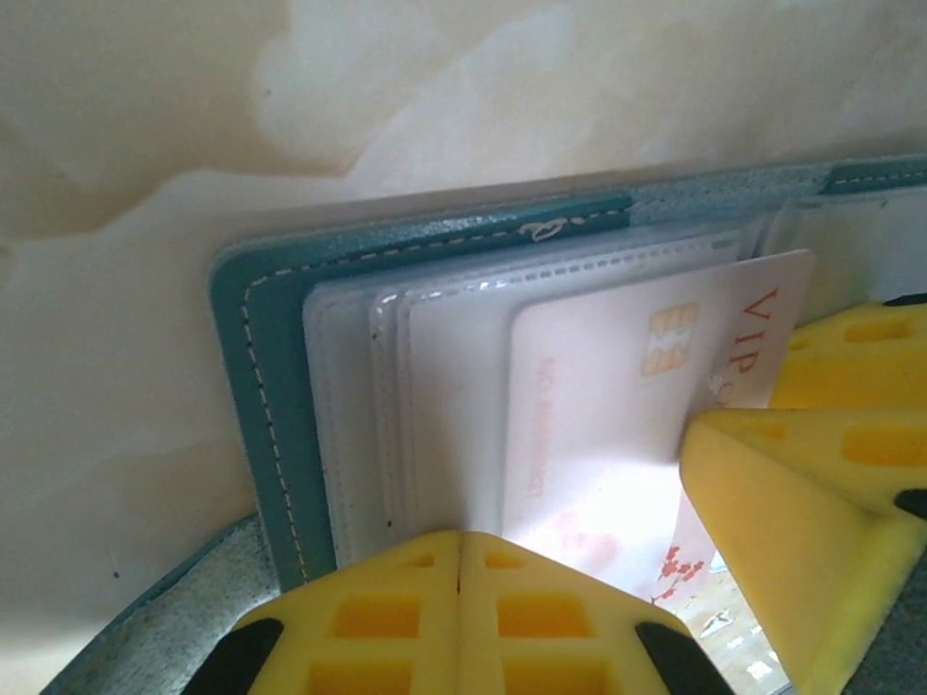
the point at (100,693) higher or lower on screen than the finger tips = lower
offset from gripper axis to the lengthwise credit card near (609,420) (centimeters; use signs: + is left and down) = -2.4, -2.2
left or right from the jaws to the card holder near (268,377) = left
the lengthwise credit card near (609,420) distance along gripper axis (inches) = 0.3
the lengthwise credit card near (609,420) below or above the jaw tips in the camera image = above
